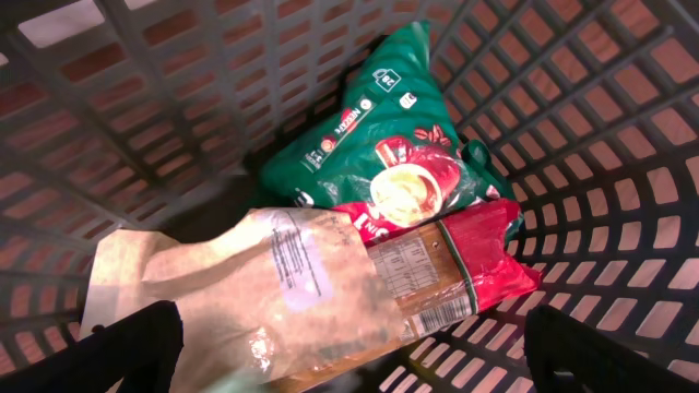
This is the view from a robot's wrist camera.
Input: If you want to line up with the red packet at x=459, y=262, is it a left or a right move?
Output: Right.
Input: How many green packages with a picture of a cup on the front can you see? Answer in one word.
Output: One
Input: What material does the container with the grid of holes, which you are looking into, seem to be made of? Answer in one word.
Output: Plastic
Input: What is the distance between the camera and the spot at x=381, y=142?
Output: ~25.7 cm.
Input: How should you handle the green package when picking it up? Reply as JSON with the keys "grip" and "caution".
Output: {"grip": "gentle but secure", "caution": "avoid puncturing or tearing the soft packaging"}
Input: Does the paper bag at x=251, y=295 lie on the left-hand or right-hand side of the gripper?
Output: Left.
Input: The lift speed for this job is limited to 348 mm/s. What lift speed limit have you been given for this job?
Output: The lift speed limit for this job is 348 mm/s.
